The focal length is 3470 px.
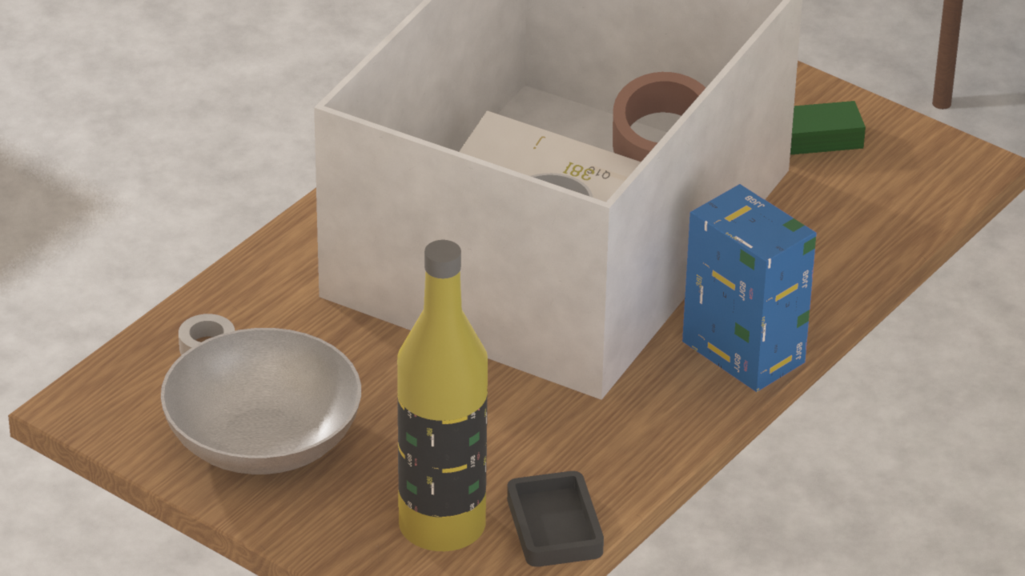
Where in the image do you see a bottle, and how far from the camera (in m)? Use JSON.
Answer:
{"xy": [442, 414], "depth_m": 2.904}

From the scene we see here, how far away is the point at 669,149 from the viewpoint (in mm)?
3112

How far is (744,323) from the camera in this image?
10.303ft

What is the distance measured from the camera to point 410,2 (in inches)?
208.42

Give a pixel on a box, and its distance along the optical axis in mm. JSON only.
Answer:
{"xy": [748, 286], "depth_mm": 3112}

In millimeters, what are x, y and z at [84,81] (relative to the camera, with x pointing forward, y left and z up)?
(5122, 631, 305)

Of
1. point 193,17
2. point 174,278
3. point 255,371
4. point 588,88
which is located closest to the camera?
point 255,371

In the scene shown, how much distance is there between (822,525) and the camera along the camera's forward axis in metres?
4.395

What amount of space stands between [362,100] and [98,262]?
5.411 feet

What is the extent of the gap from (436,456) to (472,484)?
5.1cm

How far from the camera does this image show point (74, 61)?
16.934 ft

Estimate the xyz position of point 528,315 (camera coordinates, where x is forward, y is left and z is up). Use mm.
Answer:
(3147, -15, -25)

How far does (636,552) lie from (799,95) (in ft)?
3.218

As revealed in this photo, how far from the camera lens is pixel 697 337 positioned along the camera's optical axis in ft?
10.516

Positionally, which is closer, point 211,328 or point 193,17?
point 211,328

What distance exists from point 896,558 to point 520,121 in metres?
1.104

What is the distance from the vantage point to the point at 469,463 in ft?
9.675

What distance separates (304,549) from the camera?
3002 millimetres

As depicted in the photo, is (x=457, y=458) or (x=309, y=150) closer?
(x=457, y=458)
